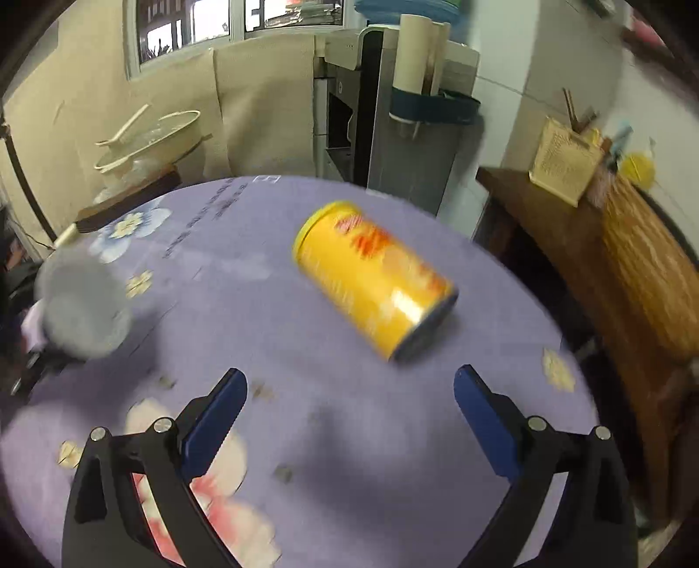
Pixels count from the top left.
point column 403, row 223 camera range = 0.29 m
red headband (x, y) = no red headband in view
